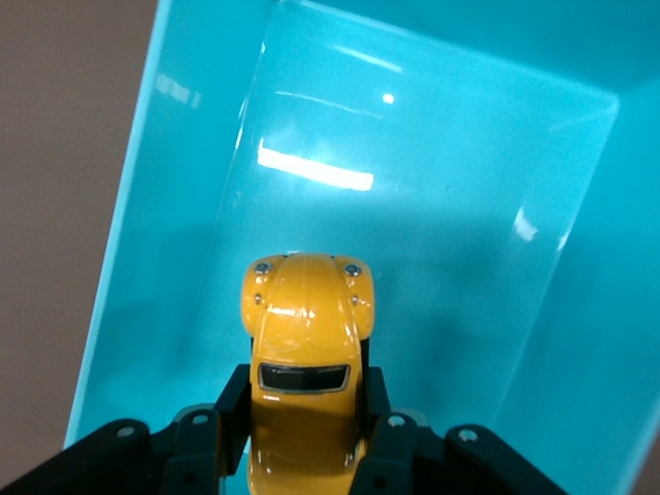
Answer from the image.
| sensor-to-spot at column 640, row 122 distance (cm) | 22 |
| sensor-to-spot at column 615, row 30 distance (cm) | 19 |
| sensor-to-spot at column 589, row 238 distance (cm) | 23 |
